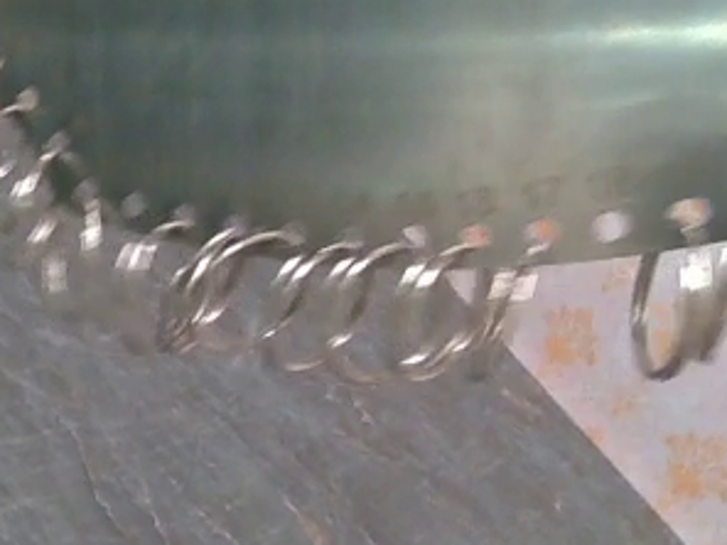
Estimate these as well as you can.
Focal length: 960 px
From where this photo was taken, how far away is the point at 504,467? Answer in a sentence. Seen from the camera, the point at 504,467 lies at a depth of 61.5 centimeters.
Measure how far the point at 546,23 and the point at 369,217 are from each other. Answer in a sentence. As the crow flies, the point at 546,23 to the point at 369,217 is 3.7 centimeters.
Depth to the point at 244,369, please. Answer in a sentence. Seen from the camera, the point at 244,369 lies at a depth of 55.5 centimeters.
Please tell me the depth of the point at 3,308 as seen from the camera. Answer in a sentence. The distance from the camera to the point at 3,308 is 48.5 centimeters.
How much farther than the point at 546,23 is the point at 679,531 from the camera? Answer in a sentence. How much farther the point at 679,531 is than the point at 546,23 from the camera: 53.6 centimeters.
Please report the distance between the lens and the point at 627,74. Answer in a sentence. The depth of the point at 627,74 is 13.4 centimeters.
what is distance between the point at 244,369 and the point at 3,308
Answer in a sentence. Measured in 3D, the distance from the point at 244,369 to the point at 3,308 is 14.2 centimeters.
